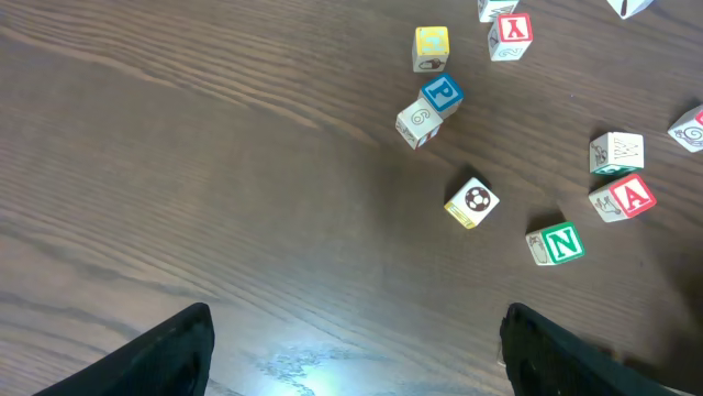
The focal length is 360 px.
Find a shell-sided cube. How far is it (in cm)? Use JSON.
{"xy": [475, 201], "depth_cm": 30.3}
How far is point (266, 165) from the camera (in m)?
0.349
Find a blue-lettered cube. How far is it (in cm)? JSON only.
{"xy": [443, 92], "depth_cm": 32.5}
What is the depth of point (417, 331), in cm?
31.2
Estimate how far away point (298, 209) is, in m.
0.339
